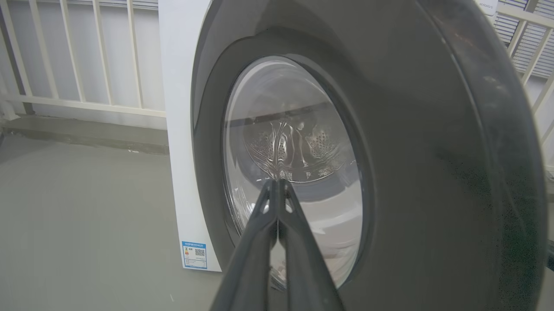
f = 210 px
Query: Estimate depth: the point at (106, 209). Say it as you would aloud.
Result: thirty-two inches
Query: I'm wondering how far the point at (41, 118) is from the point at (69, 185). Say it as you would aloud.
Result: twenty-five inches
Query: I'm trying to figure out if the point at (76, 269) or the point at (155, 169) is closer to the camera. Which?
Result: the point at (76, 269)
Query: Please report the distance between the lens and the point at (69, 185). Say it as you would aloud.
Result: thirty-five inches
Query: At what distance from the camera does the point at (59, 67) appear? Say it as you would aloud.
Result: thirty-nine inches
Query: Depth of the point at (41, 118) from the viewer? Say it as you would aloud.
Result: forty-six inches
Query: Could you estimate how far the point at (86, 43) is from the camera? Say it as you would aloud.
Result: thirty-seven inches
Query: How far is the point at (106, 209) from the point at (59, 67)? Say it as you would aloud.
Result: thirty-one inches
